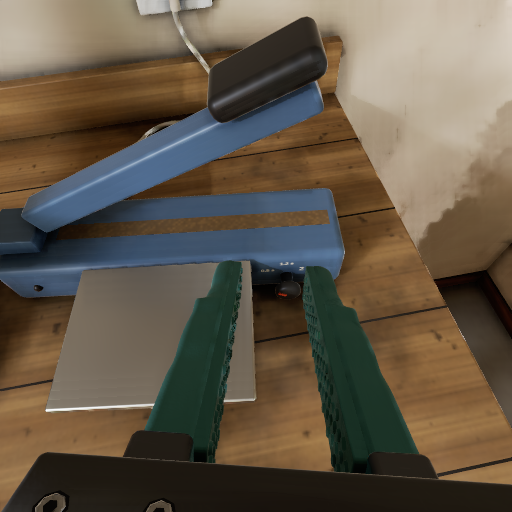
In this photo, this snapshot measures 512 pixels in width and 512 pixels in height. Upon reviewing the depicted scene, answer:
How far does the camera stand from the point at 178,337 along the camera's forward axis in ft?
0.849

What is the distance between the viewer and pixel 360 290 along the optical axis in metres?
0.335

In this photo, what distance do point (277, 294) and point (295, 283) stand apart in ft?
0.059

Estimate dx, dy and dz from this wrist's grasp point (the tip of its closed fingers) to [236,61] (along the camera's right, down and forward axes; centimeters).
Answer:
(-1.9, -12.3, 3.8)

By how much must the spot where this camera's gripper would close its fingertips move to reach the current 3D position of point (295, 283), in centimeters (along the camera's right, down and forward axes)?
(2.5, 1.2, 13.2)

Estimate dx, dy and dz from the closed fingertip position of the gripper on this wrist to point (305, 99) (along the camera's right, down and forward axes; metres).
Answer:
(0.021, -0.102, 0.039)

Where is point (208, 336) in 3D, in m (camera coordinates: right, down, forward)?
(-0.014, 0.024, 0.106)

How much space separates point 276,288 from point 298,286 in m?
0.019

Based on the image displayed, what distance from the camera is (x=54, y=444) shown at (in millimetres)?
273

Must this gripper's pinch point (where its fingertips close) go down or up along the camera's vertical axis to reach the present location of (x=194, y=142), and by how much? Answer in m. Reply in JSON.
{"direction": "up", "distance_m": 0.084}

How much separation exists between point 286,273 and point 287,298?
2.2 cm

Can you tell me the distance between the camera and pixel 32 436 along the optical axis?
0.277 metres

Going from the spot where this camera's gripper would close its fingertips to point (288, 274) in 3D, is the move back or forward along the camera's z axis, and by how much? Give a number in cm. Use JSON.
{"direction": "forward", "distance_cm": 14.2}

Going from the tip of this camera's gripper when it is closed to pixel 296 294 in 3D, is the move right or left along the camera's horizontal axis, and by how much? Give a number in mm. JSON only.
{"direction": "right", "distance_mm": 27}

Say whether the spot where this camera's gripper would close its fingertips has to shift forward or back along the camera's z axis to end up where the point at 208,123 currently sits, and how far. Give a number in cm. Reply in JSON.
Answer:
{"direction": "forward", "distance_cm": 5.4}

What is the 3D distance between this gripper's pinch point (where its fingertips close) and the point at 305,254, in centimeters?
13.3

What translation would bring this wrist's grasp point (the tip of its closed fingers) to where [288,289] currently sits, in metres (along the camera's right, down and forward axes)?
(0.019, 0.017, 0.129)

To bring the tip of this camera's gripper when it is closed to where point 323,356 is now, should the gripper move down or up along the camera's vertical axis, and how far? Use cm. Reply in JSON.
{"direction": "down", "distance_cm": 2.0}

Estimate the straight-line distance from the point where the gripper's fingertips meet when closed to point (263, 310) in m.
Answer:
0.165

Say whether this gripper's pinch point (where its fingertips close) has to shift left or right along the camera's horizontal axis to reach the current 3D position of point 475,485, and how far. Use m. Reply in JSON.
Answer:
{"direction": "right", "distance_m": 0.027}
